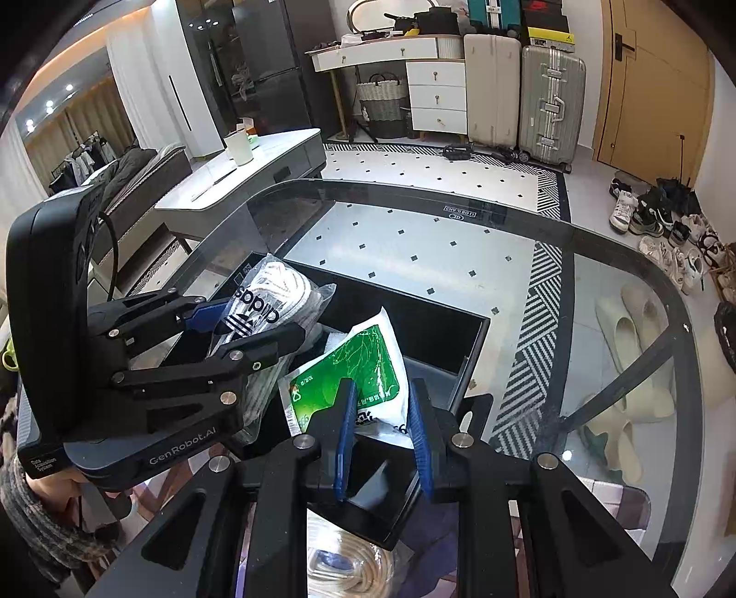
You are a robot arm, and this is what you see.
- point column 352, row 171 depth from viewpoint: 137.1cm
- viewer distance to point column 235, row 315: 15.7cm
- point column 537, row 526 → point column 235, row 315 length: 17.7cm
